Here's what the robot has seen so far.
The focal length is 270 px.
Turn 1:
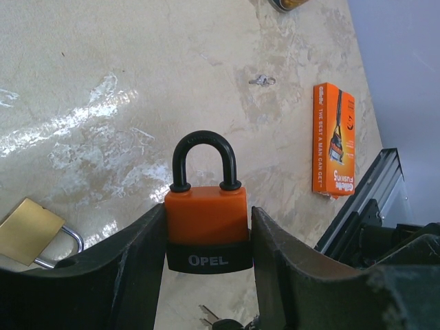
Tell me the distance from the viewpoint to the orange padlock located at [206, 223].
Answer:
~0.132m
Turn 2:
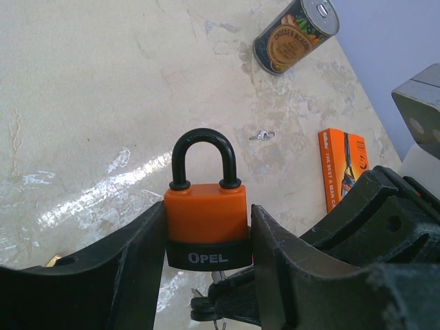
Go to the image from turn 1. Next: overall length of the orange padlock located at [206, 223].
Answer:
~0.072m
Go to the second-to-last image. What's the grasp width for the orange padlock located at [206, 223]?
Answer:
~0.040m
